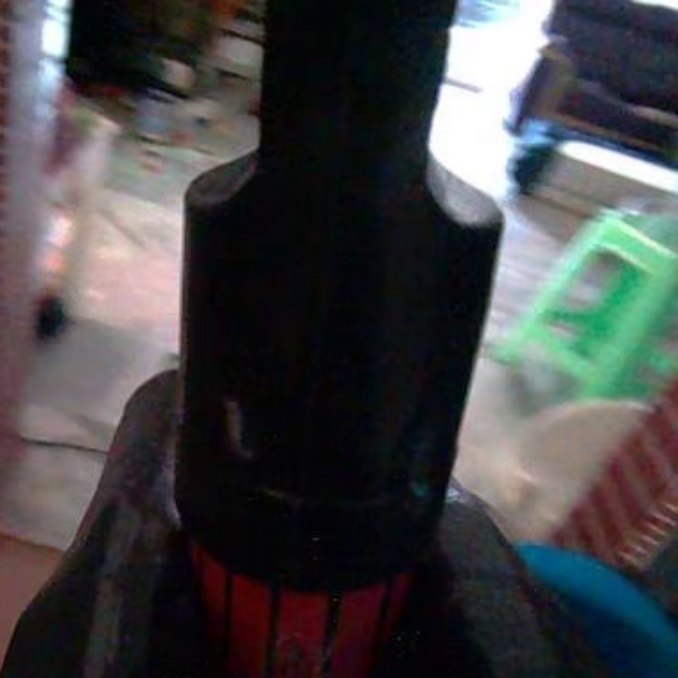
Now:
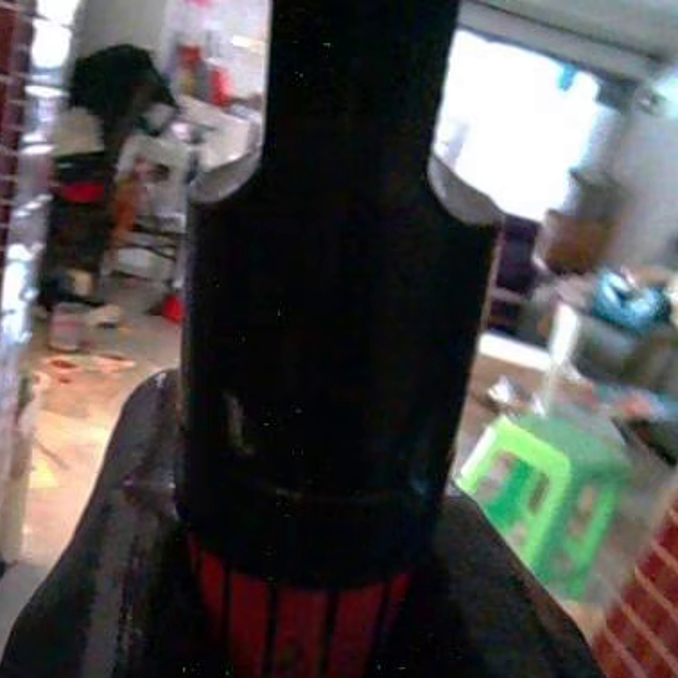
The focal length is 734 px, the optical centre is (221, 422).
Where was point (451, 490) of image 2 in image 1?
on the gripper
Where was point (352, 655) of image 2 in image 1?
on the gripper
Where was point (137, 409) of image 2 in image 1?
on the gripper
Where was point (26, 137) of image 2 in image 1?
out of view
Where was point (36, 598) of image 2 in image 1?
on the gripper
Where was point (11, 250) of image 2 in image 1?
out of view
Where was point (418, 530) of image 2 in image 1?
on the gripper
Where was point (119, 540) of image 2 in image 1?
on the gripper
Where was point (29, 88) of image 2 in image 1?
out of view
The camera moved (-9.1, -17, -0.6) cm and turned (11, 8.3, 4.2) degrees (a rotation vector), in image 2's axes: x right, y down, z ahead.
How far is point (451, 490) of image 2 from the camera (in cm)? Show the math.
Same point in image 1: it moves with the camera, so can't triangulate
Depth ≈ 7.3 cm
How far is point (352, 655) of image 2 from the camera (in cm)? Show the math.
Same point in image 1: it moves with the camera, so can't triangulate
Depth ≈ 6.5 cm
